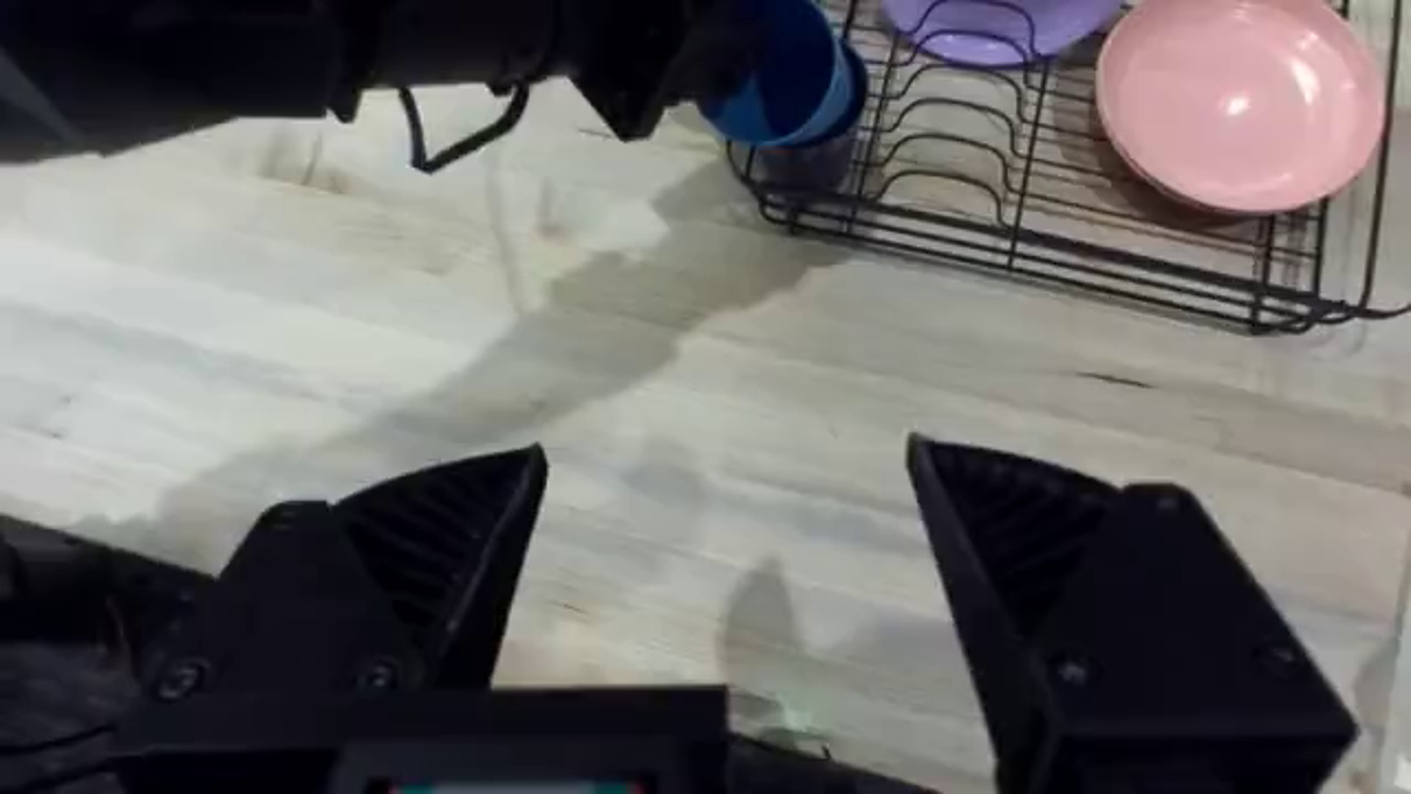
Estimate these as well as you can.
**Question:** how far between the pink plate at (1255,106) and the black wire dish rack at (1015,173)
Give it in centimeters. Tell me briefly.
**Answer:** About 15.9 centimetres apart.

